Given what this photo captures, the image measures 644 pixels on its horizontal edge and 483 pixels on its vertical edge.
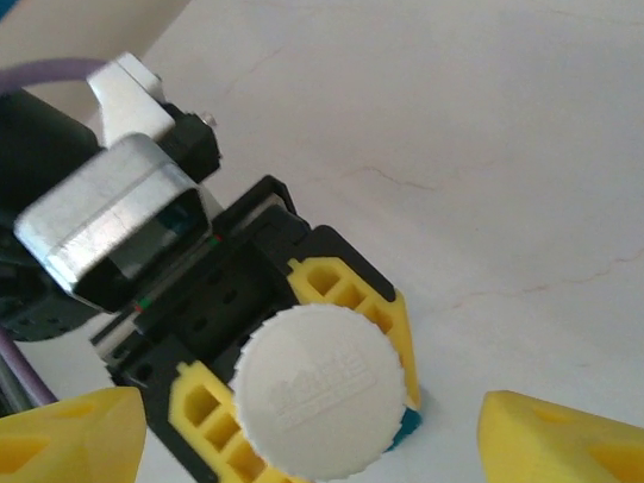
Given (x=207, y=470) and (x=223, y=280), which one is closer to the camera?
(x=207, y=470)

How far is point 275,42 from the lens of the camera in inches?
22.17

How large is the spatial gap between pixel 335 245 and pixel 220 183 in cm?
36.1

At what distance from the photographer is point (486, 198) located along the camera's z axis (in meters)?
0.40

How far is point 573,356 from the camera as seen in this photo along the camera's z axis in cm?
33.6

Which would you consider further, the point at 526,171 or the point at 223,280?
the point at 526,171

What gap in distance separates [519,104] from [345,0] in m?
0.25

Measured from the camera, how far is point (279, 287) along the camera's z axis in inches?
7.59

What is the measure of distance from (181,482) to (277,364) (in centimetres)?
36.0

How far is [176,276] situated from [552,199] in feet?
1.05

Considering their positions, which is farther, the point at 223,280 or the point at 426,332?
the point at 426,332

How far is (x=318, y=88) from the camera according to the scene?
0.51 metres

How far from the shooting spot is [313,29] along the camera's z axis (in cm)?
54.9

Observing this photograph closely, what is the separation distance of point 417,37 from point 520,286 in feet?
0.93

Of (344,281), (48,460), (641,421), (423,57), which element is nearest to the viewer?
(48,460)

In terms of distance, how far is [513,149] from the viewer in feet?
1.34

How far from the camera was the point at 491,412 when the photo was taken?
9.0 centimetres

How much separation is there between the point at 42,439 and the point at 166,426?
0.280 ft

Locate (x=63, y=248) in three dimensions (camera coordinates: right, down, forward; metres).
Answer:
(-0.064, 0.002, 0.113)

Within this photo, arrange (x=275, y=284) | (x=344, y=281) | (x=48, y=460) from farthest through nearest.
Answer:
(x=275, y=284)
(x=344, y=281)
(x=48, y=460)

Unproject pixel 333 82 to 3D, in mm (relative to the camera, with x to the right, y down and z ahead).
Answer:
(13, -172, 506)

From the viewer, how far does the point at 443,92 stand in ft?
1.49

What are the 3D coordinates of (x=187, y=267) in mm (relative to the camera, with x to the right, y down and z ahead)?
(-52, 10, 180)
